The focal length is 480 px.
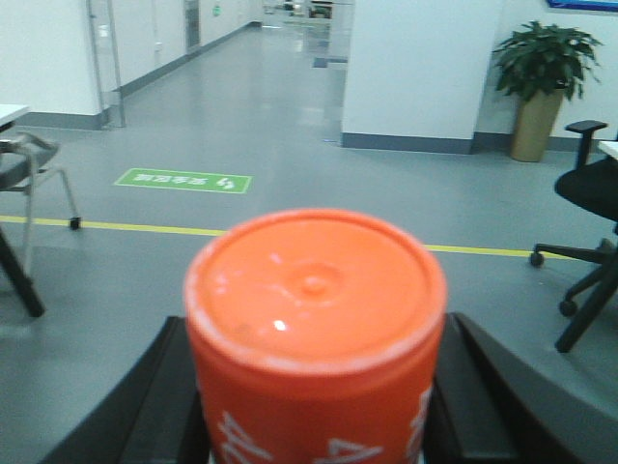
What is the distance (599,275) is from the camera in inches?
69.08

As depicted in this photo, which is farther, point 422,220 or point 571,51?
point 571,51

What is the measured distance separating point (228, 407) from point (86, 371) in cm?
156.3

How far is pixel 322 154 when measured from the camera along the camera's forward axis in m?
3.159

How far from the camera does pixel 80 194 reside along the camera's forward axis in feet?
8.087

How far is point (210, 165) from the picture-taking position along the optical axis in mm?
2894

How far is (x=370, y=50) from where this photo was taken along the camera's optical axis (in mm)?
3052

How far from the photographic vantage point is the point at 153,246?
2.057 meters

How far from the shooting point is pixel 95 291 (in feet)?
5.816

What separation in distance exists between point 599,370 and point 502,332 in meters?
0.302

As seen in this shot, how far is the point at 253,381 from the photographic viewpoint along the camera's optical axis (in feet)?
0.232

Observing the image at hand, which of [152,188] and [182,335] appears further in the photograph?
[152,188]

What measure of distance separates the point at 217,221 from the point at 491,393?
224.5cm

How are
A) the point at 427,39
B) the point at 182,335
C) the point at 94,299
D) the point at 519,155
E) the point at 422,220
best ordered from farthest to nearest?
the point at 519,155
the point at 427,39
the point at 422,220
the point at 94,299
the point at 182,335

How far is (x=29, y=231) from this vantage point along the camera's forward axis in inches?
70.21

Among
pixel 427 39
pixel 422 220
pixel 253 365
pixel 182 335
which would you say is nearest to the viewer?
pixel 253 365

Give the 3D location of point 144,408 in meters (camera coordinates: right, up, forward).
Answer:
(-0.027, -0.032, 0.079)

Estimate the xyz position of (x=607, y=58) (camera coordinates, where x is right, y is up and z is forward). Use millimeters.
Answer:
(1934, 1014, 3119)

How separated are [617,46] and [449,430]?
3.759 metres

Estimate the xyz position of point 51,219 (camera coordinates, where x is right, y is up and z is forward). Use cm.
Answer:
(-118.1, -2.1, 222.1)

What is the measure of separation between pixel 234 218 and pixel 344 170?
882 mm

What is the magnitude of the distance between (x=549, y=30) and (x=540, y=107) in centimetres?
46.1

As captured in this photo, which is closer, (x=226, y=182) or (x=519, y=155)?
(x=226, y=182)
